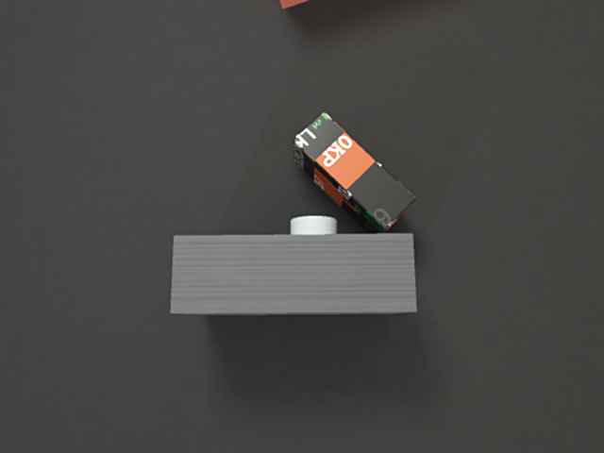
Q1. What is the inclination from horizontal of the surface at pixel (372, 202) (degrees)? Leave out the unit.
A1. 0

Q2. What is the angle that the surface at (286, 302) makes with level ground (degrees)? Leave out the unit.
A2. 0

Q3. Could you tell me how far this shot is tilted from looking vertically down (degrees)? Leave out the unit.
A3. 11

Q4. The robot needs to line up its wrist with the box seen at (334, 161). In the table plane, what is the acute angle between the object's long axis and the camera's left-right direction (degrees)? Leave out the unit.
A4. 45

